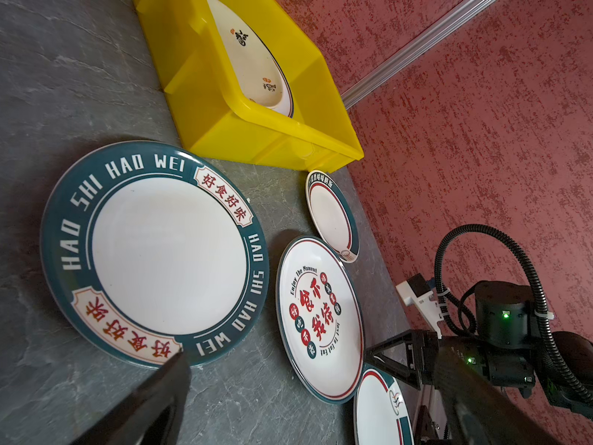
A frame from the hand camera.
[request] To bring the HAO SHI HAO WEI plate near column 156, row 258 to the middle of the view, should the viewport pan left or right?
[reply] Left
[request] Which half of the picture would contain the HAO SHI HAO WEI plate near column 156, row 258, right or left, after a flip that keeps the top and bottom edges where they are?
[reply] Right
